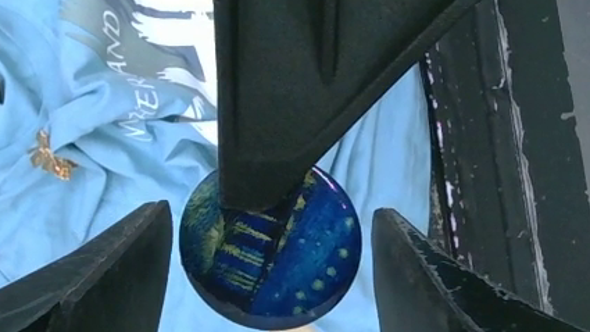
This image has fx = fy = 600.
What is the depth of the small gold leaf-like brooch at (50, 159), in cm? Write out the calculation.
Actual span ≈ 3.4 cm
Edges: (36, 144), (69, 179)
Span in pixels = √((69 - 36)² + (179 - 144)²) = 48 px
Distance from the camera = focal length × actual span / span in pixels = 600 × 3.4 / 48 = 42.5 cm
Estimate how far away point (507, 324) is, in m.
0.08
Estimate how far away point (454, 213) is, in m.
0.46
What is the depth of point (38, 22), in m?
0.43
